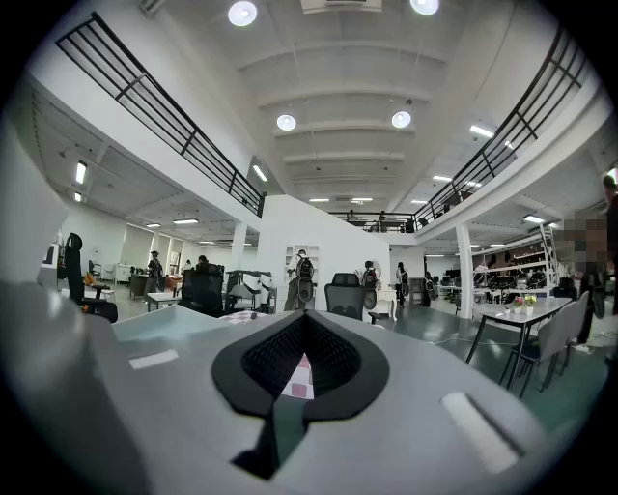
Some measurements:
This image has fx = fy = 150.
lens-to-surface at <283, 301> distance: 3.66 meters
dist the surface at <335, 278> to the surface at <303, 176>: 7.07 meters
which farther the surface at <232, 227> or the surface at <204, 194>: The surface at <232, 227>
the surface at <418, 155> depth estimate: 4.55 meters
